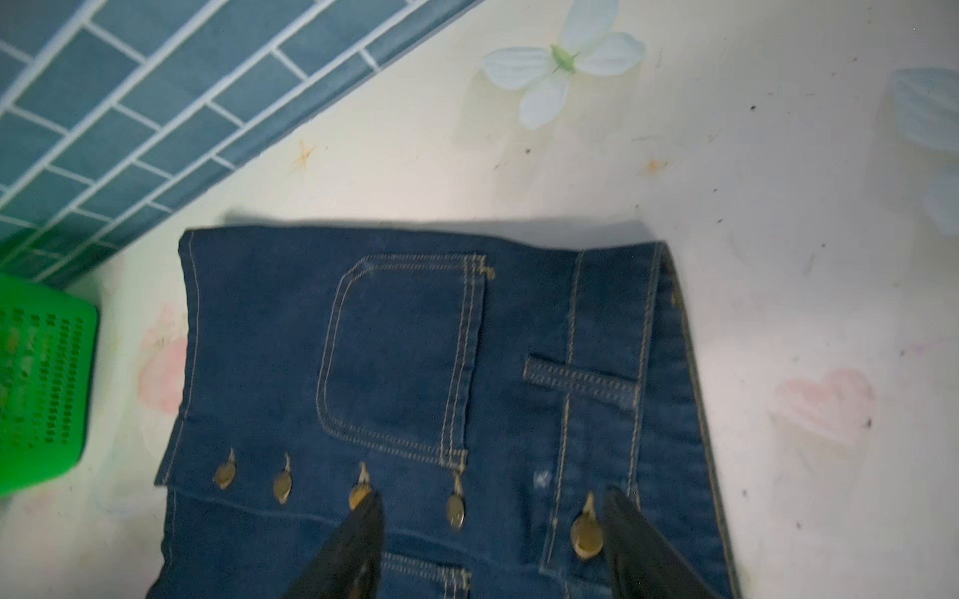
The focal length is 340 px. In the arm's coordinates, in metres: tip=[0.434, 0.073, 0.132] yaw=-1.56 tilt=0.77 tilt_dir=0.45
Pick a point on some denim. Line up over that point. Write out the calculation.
Denim: at (431, 356)
Going straight down, the gripper lands at: (557, 444)
Offset right in the image ≈ -0.085 m
Offset up in the image ≈ 0.049 m
Image right, in the arm's axes = (cos(yaw), sin(yaw)) = (cos(-1.56), sin(-1.56)) = (0.011, -1.000)
Image up, in the arm's axes = (-sin(yaw), cos(yaw)) = (1.000, 0.011)
Move = offset right × image right + offset up × image up = -0.085 × (0.011, -1.000) + 0.049 × (1.000, 0.011) = (0.048, 0.086) m
Target = tip + move = (0.434, 0.073) + (0.048, 0.086) = (0.482, 0.159) m
Length of the move = √(0.048² + 0.086²) = 0.098 m
Lined up before moving (within 0.02 m)? 0.098 ≥ 0.02, so no
